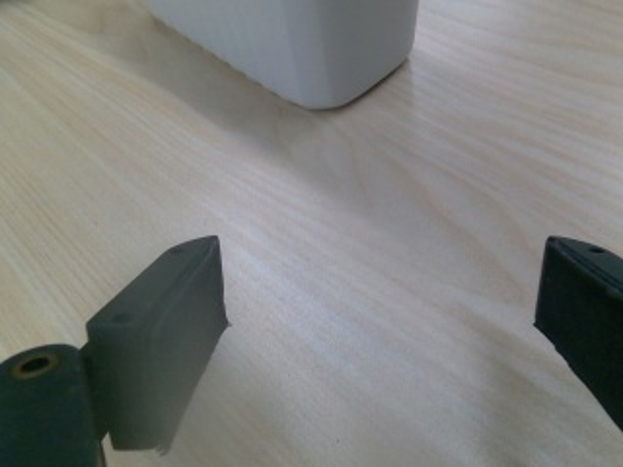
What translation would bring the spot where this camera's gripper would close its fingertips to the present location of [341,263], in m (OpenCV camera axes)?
(-0.007, 0.004, 0.028)

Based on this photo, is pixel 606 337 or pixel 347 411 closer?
pixel 606 337

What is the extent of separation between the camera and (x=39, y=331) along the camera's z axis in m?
0.139

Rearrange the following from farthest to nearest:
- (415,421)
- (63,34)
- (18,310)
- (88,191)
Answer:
(63,34) → (88,191) → (18,310) → (415,421)

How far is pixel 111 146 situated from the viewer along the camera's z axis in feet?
0.598

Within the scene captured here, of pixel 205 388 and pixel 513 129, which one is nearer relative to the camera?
pixel 205 388

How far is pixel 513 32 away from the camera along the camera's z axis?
0.197 meters

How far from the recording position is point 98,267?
150mm

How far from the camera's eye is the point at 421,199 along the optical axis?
5.89 inches

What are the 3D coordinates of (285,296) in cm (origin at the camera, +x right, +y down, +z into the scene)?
(-0.8, 2.0, 13.5)

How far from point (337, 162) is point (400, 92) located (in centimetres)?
4.8

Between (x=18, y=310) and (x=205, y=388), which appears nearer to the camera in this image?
(x=205, y=388)

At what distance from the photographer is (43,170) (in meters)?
0.179

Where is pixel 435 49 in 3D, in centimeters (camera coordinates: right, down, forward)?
(5.9, -8.7, 19.6)

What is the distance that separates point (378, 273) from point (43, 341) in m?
0.107

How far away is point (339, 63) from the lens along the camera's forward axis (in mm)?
157

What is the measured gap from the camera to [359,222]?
14.7 cm

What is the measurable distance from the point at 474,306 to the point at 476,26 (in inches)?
5.90

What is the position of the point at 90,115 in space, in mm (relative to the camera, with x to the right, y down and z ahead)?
(-98, -52, 195)

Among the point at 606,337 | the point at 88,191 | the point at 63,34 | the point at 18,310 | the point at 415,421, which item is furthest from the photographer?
the point at 63,34

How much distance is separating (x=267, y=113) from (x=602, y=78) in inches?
5.73

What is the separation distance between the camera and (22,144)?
0.189m

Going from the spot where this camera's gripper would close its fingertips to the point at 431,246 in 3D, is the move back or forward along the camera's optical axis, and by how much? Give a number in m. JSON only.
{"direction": "forward", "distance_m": 0.028}

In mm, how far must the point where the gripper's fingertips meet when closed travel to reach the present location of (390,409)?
42

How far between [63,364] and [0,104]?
197 millimetres

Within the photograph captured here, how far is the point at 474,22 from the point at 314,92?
0.101 m

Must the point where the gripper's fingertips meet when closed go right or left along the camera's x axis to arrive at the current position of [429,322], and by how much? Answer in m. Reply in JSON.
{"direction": "right", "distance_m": 0.018}
